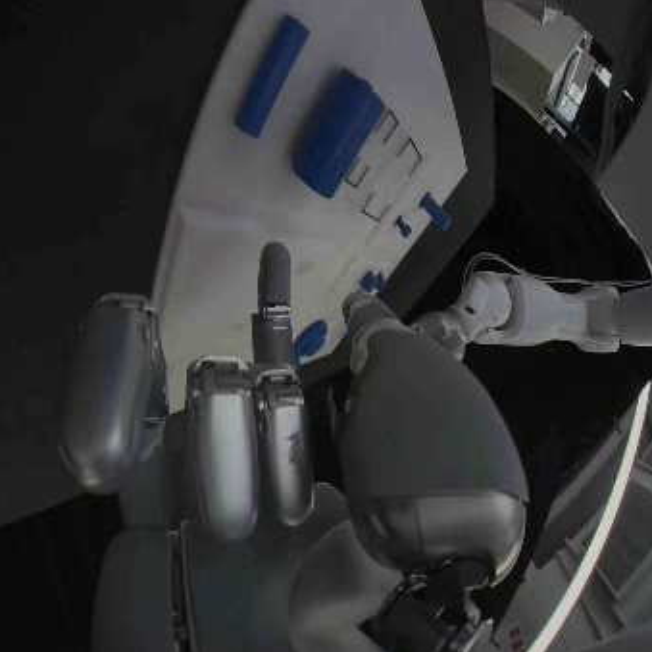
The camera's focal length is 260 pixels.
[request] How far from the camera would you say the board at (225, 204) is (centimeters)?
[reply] 15.2 cm
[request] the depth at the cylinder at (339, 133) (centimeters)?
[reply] 13.2 cm
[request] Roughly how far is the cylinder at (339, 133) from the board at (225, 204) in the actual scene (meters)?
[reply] 0.078 m
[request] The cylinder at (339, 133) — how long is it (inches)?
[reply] 2.4 in
